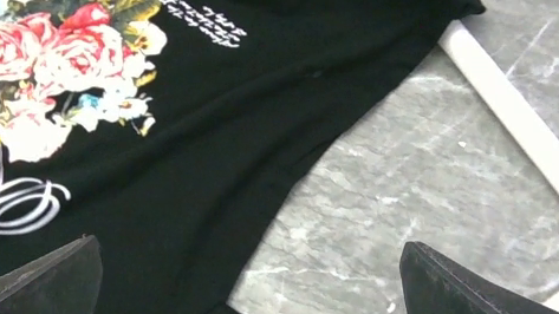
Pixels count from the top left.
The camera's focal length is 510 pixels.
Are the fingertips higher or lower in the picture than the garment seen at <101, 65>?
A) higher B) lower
B
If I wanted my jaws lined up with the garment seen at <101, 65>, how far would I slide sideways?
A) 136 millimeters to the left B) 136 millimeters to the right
A
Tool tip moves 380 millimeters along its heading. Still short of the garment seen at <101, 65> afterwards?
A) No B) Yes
A
